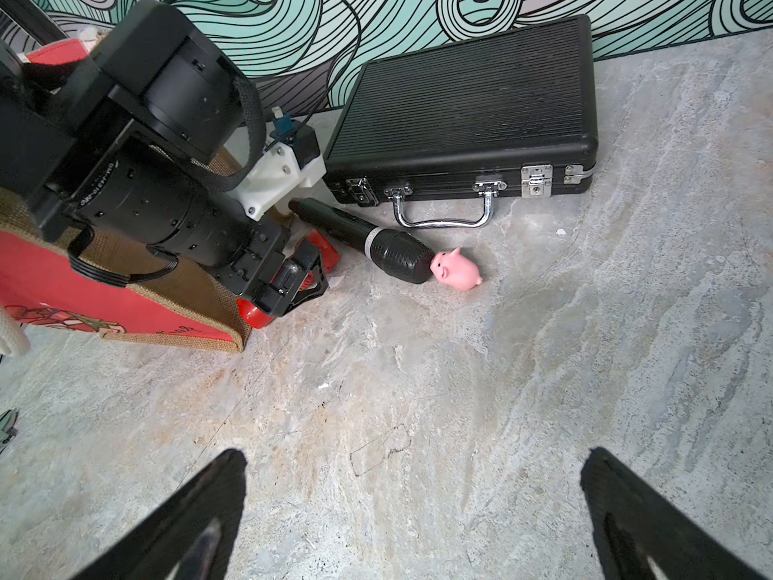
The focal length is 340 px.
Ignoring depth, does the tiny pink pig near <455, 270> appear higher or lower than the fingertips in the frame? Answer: The tiny pink pig near <455, 270> is higher in the frame.
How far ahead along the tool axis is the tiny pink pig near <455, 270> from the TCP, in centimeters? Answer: Close to 22.6 centimeters.
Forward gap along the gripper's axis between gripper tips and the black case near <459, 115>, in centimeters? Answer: Looks like 34.7 centimeters.
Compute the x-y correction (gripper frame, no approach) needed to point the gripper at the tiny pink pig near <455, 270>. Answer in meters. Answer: The gripper should go 0.045 meters to the right and 0.052 meters down.
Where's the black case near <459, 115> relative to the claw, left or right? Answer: Right!
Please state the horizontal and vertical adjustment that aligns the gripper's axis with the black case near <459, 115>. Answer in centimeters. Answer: In the gripper's frame, pointing the fingers straight at the black case near <459, 115> calls for a shift of 5.6 centimeters to the right and 6.7 centimeters up.
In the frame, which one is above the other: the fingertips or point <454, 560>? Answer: The fingertips appear above point <454, 560> in the frame.
